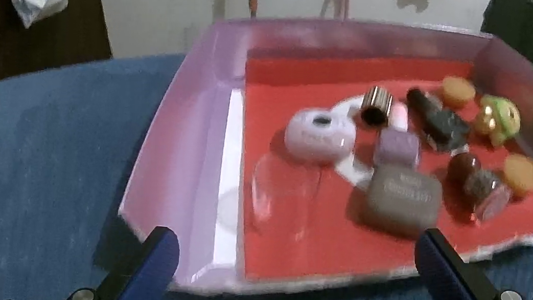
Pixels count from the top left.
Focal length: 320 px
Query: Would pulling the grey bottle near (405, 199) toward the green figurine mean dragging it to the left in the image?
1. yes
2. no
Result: 2
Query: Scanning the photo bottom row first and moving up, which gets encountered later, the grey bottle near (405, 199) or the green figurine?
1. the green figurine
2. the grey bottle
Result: 1
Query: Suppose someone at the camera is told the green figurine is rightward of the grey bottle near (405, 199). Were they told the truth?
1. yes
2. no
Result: 1
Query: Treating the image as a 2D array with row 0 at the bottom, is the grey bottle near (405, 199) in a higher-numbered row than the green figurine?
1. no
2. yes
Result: 1
